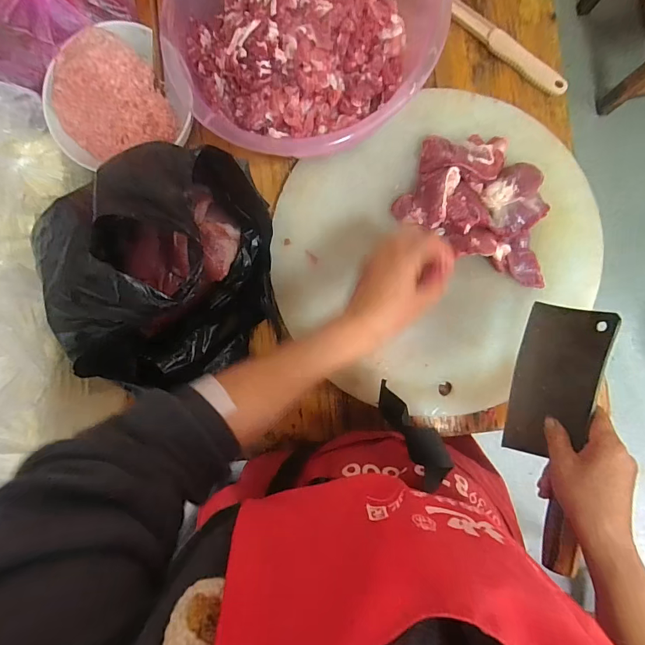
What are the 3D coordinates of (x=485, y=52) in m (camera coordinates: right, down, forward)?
(0.219, -0.363, 0.525)

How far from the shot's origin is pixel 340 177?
1.690 feet

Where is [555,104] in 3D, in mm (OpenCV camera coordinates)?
(306, -286, 513)

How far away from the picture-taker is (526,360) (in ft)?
1.524

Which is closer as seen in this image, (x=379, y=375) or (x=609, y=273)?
(x=379, y=375)

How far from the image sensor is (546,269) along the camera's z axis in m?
0.511

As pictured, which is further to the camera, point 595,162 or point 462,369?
point 595,162

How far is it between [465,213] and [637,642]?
0.405m

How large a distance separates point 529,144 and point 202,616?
1.879 ft

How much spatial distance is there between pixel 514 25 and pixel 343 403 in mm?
551

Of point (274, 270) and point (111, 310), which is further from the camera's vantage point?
point (274, 270)

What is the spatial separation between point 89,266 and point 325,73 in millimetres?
333

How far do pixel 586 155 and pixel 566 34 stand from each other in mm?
405

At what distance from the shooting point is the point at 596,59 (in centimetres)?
129.2

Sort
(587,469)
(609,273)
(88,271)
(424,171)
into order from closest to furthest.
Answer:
(88,271)
(587,469)
(424,171)
(609,273)

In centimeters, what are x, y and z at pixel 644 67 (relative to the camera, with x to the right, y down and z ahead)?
(88.2, -69.8, 107.2)

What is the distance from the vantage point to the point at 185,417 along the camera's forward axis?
0.904 feet

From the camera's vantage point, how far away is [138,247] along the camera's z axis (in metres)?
0.465

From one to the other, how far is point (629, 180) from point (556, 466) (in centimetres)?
149.9

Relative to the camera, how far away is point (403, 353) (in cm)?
51.6

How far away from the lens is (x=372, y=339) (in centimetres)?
34.3

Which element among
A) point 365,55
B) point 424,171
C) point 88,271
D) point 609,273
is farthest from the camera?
point 609,273

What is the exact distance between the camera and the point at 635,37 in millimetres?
1181
